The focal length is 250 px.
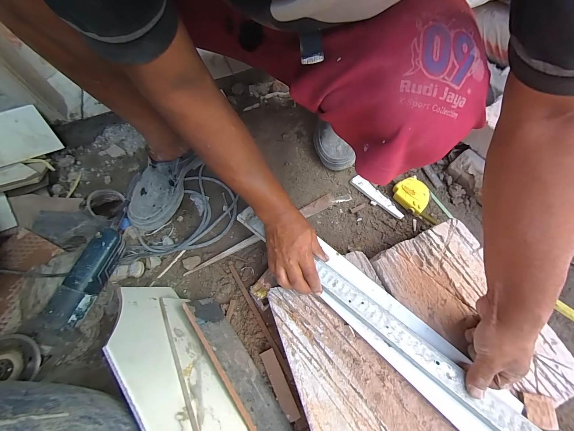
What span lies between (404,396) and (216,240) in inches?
17.16

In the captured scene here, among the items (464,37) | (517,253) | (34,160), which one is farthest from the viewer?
(34,160)

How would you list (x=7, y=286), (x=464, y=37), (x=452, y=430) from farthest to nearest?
(x=7, y=286)
(x=452, y=430)
(x=464, y=37)

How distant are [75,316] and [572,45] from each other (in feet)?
2.251

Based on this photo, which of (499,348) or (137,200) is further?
(137,200)

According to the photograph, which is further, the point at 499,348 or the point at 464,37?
the point at 499,348

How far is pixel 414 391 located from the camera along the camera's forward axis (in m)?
0.358

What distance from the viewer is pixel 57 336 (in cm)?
40.4

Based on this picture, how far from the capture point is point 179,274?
1.723 feet

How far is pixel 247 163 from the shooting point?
1.168 feet

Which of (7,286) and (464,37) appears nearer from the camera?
(464,37)

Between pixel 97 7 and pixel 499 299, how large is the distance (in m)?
0.499

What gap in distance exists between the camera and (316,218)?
0.575 meters

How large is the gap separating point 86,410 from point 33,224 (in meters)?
0.493

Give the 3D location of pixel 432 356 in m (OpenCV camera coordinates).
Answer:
(0.209, 0.202, 0.352)

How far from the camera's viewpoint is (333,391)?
1.173 feet

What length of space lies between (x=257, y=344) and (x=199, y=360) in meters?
0.107

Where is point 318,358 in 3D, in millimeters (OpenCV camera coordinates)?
(49, 222, 380)

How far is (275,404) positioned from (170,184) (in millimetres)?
468

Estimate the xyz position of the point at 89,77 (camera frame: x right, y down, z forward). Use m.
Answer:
(-0.298, -0.208, 0.372)

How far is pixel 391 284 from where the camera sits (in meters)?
0.434

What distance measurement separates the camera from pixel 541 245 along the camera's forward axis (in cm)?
25.2

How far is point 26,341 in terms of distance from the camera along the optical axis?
0.384 metres
